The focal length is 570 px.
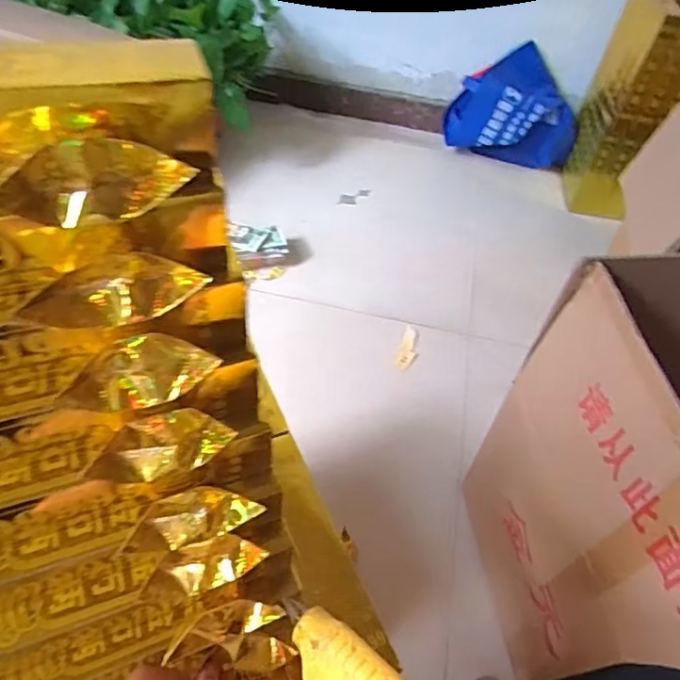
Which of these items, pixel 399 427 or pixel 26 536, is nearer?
pixel 26 536

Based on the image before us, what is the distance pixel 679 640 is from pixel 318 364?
2.565ft

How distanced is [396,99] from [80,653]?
1.623 metres

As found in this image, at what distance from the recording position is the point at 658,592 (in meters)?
0.469

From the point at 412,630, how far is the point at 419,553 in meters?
0.132

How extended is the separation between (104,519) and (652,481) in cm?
42.6

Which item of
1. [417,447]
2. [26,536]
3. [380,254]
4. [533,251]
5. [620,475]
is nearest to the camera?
[26,536]

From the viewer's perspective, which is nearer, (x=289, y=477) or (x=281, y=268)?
(x=289, y=477)

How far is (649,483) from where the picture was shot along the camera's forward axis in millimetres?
478

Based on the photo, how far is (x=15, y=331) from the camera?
0.862 ft

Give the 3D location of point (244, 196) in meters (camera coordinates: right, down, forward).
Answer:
(-0.246, -0.370, 1.458)

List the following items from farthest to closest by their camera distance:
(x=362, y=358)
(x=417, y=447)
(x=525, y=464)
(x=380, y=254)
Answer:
(x=380, y=254) > (x=362, y=358) > (x=417, y=447) > (x=525, y=464)

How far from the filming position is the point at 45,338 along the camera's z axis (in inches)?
10.72

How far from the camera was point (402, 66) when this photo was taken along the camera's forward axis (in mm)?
1611

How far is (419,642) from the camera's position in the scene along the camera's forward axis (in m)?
0.760

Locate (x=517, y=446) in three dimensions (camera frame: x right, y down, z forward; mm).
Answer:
(223, 134, 710)

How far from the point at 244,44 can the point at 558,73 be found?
891mm

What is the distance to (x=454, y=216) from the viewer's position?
1.630 metres

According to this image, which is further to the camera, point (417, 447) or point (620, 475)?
point (417, 447)

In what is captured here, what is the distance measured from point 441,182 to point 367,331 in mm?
700

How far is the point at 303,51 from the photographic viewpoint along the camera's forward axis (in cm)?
162.1

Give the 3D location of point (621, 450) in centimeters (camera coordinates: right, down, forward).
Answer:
(25.5, 10.1, 51.4)

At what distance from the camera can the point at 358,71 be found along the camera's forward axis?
1.638 m
